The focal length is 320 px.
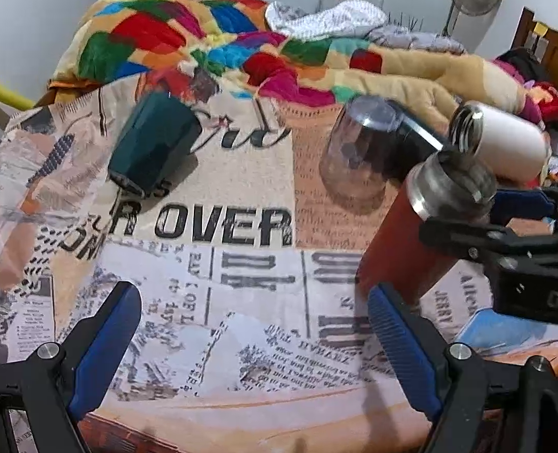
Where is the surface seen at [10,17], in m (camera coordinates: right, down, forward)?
(-1.152, -0.884, 0.760)

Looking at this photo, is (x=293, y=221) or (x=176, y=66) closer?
(x=293, y=221)

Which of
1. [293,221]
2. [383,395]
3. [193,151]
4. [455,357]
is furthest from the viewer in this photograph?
[193,151]

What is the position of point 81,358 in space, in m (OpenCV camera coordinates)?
(-0.050, 0.036, 0.065)

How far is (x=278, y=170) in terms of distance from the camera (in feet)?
1.055

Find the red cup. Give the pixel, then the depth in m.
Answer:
(395,252), 0.188 m

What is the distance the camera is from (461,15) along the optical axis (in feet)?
5.249

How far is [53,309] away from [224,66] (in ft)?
2.105

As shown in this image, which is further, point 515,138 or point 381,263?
point 515,138

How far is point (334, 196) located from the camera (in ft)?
1.009

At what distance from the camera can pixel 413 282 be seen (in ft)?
0.634

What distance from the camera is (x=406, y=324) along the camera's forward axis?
9.0 centimetres

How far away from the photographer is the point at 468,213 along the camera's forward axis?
148mm

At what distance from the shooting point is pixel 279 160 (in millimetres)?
331

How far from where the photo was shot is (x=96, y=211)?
361mm

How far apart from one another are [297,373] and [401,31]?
90.1cm

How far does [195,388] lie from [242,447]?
0.052 metres

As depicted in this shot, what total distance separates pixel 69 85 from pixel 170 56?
286mm
